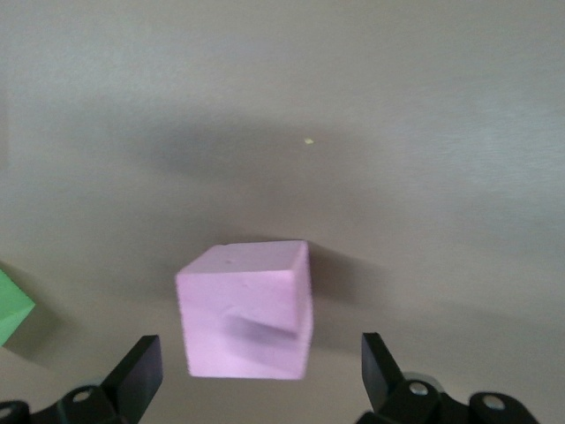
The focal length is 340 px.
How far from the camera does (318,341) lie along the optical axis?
0.763ft

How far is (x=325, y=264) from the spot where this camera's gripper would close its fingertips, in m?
0.07

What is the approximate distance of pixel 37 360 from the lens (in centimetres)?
28.7

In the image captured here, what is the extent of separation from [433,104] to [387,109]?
2.5cm

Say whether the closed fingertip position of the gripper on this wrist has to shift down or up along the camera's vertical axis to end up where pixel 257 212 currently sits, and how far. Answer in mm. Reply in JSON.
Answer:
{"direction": "up", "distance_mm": 60}

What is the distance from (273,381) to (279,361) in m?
0.09

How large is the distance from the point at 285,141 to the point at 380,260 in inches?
3.73

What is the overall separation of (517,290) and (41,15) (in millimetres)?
352

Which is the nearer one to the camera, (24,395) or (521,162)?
(521,162)

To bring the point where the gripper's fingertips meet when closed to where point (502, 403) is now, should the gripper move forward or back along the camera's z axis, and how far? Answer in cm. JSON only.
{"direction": "back", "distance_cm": 7.0}

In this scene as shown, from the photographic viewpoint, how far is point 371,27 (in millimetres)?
191

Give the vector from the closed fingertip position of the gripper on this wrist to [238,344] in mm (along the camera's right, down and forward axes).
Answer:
(-13, 8, 12)

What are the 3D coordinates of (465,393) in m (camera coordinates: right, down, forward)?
(0.117, 0.117, 0.219)

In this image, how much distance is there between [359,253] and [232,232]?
0.277 ft

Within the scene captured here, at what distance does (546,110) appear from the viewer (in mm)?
182

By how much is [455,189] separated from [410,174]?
0.03 metres

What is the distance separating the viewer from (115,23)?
0.22 metres

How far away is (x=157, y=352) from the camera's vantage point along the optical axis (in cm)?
14.6

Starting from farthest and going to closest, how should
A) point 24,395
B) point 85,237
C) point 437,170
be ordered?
point 24,395 > point 85,237 > point 437,170

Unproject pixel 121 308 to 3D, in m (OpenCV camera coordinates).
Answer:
(-0.125, 0.073, 0.259)

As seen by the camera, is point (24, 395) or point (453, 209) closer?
point (453, 209)

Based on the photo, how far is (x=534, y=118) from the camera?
18.4 cm

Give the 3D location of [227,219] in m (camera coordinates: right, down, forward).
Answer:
(-0.038, 0.004, 0.229)

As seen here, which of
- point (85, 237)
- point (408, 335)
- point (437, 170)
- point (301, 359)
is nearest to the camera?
point (301, 359)

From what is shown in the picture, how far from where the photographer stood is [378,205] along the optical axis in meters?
0.21

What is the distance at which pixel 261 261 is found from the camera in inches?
7.23
